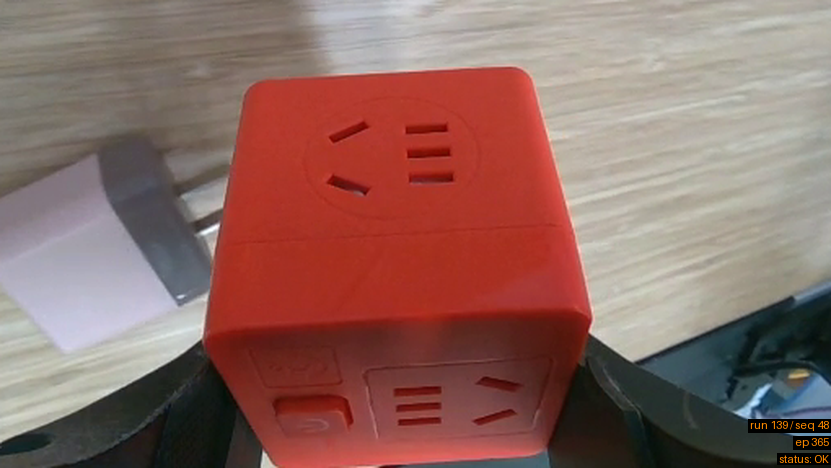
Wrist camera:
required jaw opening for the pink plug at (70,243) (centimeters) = 5.9
